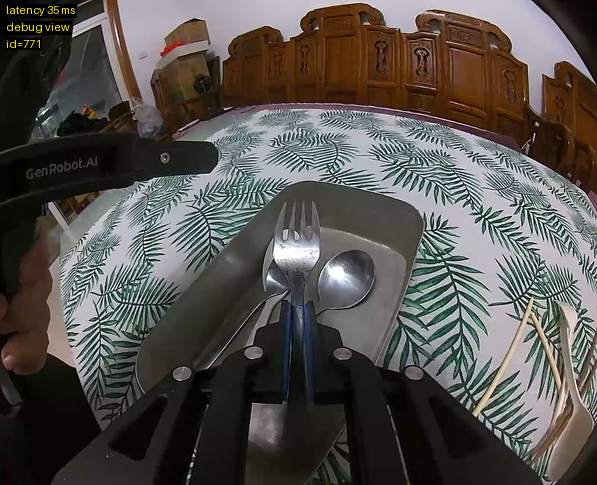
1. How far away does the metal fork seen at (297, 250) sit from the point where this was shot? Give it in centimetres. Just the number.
13
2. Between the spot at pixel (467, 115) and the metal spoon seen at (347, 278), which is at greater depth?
spot at pixel (467, 115)
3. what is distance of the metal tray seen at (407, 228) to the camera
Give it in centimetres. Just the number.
17
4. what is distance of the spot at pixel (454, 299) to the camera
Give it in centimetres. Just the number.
16
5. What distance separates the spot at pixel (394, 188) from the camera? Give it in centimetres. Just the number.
27
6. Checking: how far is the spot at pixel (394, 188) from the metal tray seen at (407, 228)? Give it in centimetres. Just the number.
12
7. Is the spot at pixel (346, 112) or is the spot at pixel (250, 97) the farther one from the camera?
spot at pixel (250, 97)
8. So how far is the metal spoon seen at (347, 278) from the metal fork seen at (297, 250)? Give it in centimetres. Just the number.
6
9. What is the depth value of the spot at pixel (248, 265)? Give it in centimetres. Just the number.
19
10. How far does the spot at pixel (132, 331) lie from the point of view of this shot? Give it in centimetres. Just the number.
18
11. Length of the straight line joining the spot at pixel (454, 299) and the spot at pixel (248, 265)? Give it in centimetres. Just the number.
18
